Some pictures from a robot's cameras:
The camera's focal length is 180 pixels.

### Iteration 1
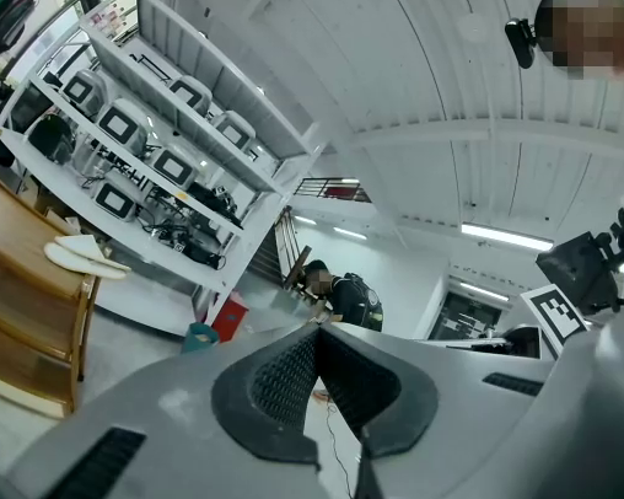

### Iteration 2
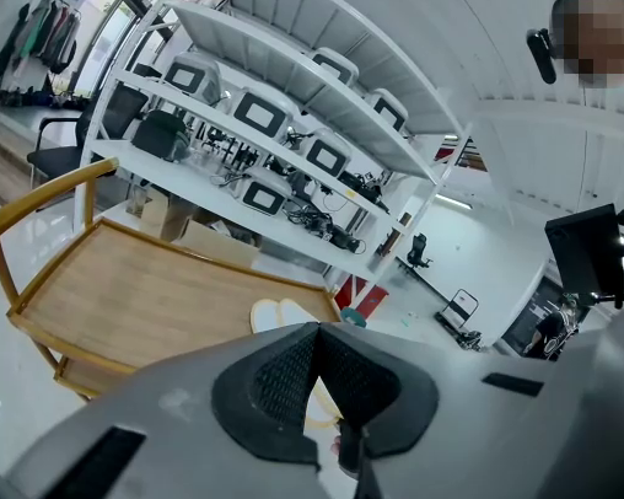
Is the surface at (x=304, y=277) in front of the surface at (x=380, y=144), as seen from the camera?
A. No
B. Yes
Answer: A. No
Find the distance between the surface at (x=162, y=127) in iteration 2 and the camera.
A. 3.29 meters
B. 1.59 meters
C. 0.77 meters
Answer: C. 0.77 meters
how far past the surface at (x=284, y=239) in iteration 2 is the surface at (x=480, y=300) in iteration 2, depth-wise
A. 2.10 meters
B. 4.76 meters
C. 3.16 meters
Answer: A. 2.10 meters
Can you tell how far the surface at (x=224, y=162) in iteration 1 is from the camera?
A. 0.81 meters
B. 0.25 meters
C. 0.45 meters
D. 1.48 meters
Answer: D. 1.48 meters
